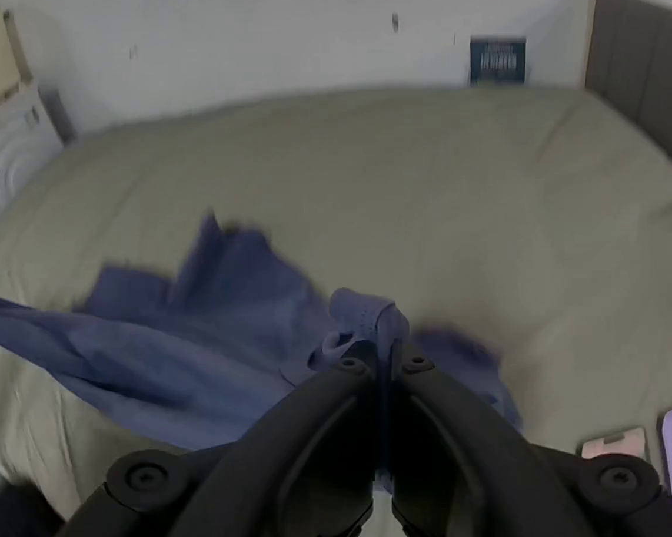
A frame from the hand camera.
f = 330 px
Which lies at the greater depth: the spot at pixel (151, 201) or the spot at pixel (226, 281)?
the spot at pixel (151, 201)

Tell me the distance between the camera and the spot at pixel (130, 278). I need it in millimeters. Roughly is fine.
484 millimeters

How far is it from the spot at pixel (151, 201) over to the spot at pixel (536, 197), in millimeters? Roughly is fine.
730 millimeters

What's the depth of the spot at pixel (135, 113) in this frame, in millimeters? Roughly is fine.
1164 millimeters

